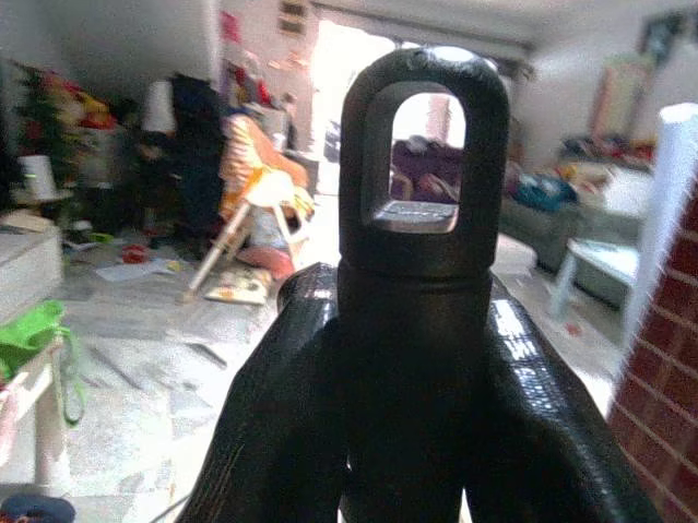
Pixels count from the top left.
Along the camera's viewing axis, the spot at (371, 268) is sixty-three millimetres out.
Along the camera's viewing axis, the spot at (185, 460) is one thousand one hundred sixty-three millimetres out.
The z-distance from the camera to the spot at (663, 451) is five hundred forty-three millimetres.
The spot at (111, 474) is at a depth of one thousand ninety-six millimetres.
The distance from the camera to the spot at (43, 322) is eight hundred eighty-four millimetres.
